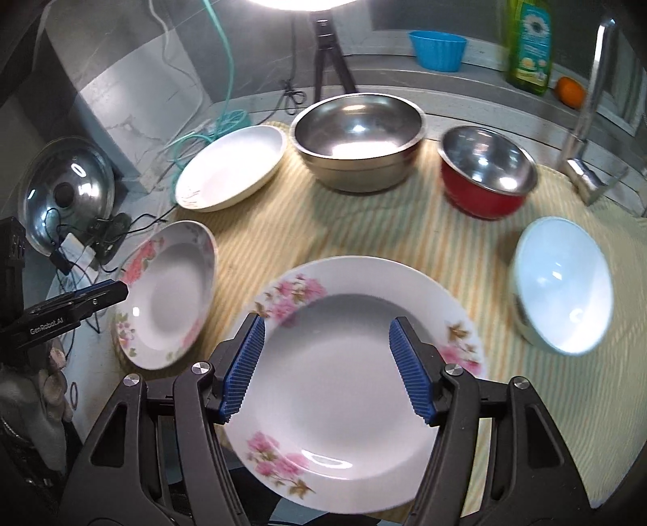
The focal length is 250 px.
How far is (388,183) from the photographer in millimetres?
234

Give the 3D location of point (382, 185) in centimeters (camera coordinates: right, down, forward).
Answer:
(5.6, -6.9, 23.4)

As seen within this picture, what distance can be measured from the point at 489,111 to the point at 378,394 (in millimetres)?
470

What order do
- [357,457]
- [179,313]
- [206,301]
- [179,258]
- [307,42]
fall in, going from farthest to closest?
1. [307,42]
2. [179,258]
3. [179,313]
4. [206,301]
5. [357,457]

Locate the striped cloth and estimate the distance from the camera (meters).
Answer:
[404,239], 0.227 meters

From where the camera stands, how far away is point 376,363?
17.6 centimetres

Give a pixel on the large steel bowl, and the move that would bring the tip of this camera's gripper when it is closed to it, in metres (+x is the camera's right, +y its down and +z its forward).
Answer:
(358, 140), offset (0.039, -0.175, 0.146)

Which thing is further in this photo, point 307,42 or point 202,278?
point 307,42

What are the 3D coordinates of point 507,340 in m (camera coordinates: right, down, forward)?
(0.153, 0.071, 0.159)

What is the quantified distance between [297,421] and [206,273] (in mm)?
170

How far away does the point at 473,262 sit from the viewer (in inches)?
7.80

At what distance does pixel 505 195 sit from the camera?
0.535ft

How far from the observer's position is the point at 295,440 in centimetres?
15.0

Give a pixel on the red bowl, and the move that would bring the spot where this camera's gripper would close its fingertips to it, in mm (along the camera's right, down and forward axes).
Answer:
(487, 176), offset (178, -124, 93)

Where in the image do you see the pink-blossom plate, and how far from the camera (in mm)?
(356,389), 170 mm

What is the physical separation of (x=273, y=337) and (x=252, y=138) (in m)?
0.313

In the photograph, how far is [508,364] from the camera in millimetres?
149

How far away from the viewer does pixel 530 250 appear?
143 mm

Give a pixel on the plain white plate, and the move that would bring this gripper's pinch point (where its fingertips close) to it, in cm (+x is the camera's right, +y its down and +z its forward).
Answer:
[233,168], offset (-14.4, -17.2, 22.3)

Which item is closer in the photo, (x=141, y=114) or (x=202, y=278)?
(x=202, y=278)

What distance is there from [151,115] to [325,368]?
2.058 ft

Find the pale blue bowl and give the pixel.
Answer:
(562, 285)

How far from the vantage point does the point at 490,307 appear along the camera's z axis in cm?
17.6
